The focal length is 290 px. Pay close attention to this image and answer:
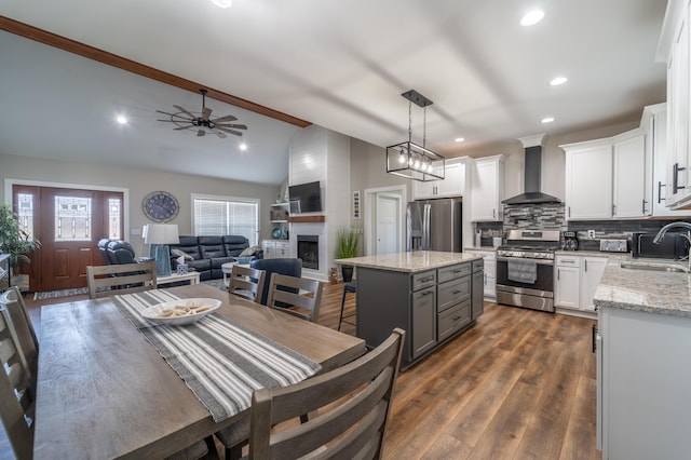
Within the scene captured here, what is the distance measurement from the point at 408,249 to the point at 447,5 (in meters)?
3.79

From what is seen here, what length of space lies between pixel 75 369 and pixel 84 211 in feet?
22.0

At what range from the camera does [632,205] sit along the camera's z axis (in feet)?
11.5

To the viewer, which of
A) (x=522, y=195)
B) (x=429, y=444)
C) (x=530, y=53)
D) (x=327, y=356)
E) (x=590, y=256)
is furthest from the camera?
(x=522, y=195)

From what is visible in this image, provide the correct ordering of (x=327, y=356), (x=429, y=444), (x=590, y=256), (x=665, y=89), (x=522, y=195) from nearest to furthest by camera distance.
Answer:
(x=327, y=356) → (x=429, y=444) → (x=665, y=89) → (x=590, y=256) → (x=522, y=195)

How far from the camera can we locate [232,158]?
7004mm

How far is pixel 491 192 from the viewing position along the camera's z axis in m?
4.66

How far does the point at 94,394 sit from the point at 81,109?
19.7 ft

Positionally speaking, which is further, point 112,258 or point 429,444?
point 112,258

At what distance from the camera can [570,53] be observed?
2.37 meters

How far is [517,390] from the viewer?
6.98ft

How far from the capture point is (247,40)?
222cm

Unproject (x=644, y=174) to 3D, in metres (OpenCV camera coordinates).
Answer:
(3.50, -0.65, 3.38)

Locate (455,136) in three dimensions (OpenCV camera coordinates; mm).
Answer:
(1743, -1485, 4594)

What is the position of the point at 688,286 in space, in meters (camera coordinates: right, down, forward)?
(1.86, 0.31, 1.57)

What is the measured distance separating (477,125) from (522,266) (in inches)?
81.1

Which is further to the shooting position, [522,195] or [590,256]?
[522,195]

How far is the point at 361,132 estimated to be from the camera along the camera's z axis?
4.36 meters

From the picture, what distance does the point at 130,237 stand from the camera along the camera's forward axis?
625 centimetres

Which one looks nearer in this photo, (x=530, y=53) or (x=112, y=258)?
(x=530, y=53)

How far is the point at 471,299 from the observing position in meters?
3.29

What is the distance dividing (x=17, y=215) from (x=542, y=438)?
7.95 meters

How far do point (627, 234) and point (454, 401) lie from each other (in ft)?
12.1
